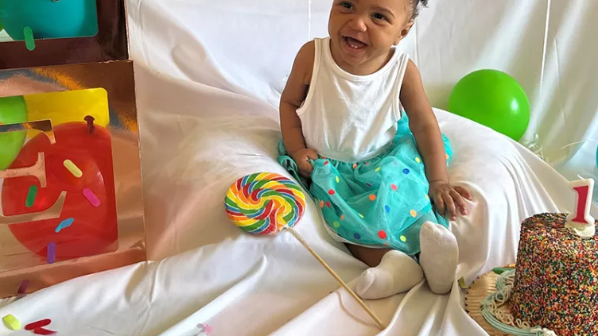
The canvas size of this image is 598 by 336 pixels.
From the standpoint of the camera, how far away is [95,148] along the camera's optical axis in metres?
1.36

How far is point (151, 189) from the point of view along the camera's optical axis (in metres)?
1.65

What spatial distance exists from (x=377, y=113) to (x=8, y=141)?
877 mm

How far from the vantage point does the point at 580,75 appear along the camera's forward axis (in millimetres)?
2344

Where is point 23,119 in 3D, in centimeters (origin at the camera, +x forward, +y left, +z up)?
(130, 53, 9)

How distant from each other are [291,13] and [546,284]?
4.42 feet

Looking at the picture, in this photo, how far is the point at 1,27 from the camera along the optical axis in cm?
126

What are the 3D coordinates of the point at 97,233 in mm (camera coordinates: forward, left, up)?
(1412, 423, -138)

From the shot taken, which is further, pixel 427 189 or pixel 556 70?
pixel 556 70

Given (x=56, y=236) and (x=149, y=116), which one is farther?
(x=149, y=116)

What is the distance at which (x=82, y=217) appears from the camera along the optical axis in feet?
4.56

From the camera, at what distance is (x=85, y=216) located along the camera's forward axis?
1392 millimetres

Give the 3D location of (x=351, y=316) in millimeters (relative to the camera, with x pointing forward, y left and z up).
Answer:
(1293, -102, -291)

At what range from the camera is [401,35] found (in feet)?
5.51

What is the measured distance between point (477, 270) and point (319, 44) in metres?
0.71

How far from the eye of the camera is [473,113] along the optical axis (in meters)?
2.17

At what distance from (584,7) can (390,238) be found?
136 centimetres

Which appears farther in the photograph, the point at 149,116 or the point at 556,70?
the point at 556,70

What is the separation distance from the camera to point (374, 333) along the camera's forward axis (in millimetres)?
1249

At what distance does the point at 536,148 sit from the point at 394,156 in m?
0.86

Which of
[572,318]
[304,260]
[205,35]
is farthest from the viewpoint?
[205,35]

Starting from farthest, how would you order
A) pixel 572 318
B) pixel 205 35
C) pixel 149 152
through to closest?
pixel 205 35 > pixel 149 152 > pixel 572 318

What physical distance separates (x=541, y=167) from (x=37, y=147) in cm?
128
